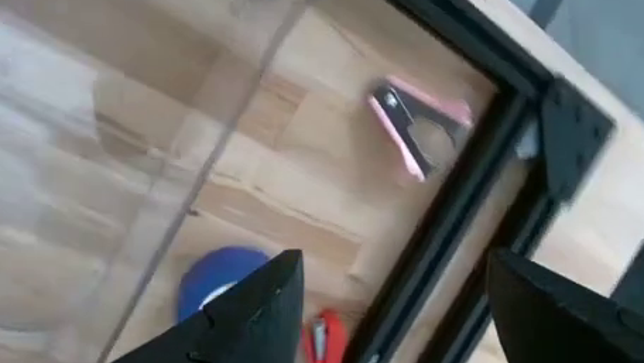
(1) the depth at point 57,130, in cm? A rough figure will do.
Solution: 21 cm
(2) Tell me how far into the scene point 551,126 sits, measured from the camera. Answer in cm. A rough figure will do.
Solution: 26 cm
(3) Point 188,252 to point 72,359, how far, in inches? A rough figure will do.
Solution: 3 in
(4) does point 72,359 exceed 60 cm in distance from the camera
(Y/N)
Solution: N
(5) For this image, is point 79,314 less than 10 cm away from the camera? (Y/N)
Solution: N
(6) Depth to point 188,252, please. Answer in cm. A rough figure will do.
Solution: 25 cm
